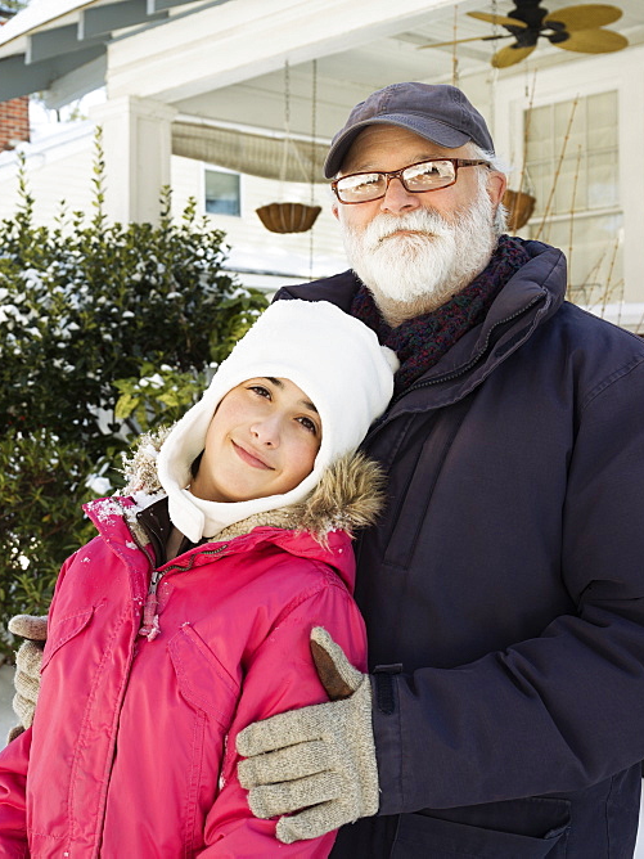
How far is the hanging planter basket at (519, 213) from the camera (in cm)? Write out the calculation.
Opposite edges: (514, 190), (514, 233)
Physical size ~ 29.1 cm
Size in the image = 233 - 190 = 43 px
Focal length ~ 1070 px
Distance = focal length * physical size / size in the image = 1070 * 29.1 / 43 = 724.1 cm
